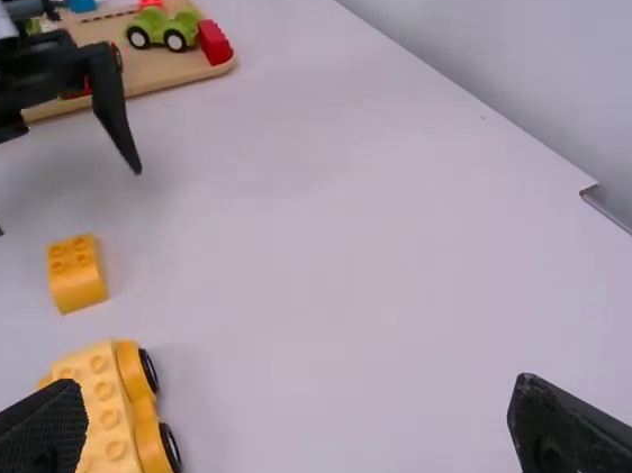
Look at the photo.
Operator: If the robot moves its gripper to the left, does the gripper head toward the block at (78, 285)? Return a boolean.
Robot: True
Operator: Identify the direction, left or right, in which the black wheel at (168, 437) must move to be horizontally centred in the picture.
Robot: right
Operator: vertically in the picture, does the block at (78, 285) go down or up to reach the black wheel?
Robot: down
